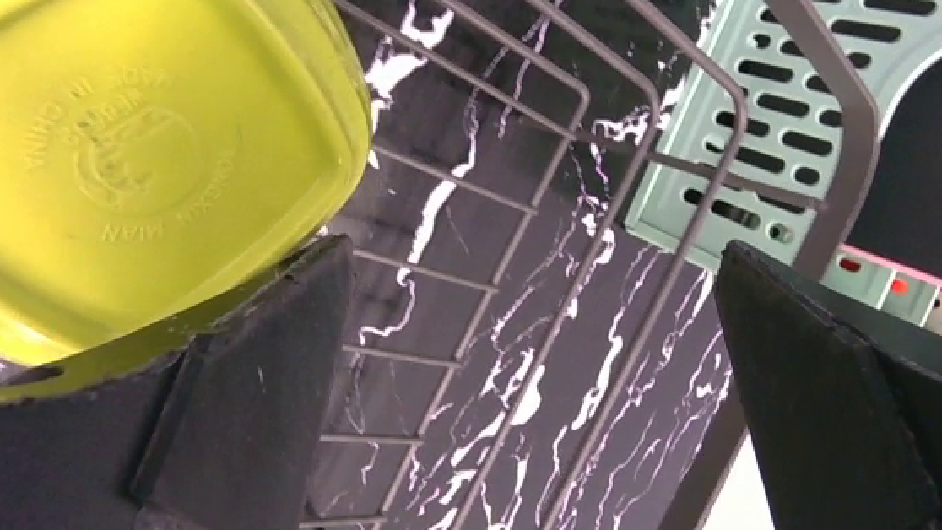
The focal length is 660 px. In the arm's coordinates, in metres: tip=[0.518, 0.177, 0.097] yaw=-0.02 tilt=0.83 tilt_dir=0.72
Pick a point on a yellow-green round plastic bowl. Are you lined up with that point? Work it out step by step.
Yellow-green round plastic bowl: pixel (181, 108)
Where the gripper would land if it went straight down: (363, 160)
Offset right in the picture ≈ -0.058 m
Offset up in the picture ≈ 0.037 m
Picture right, in the arm's axes = (cos(yaw), sin(yaw)) = (cos(-0.02), sin(-0.02)) = (1.000, -0.020)
Picture up, in the arm's axes = (-sin(yaw), cos(yaw)) = (0.020, 1.000)
Move = offset right · picture right + offset up · picture up = -0.058 · (1.000, -0.020) + 0.037 · (0.020, 1.000) = (-0.057, 0.038) m
Goal = tip + move = (0.518, 0.177) + (-0.057, 0.038) = (0.461, 0.215) m
Length of the move = √((-0.057)² + 0.038²) = 0.069 m
Lined up (within 0.02 m)? 0.069 ≥ 0.02, so no
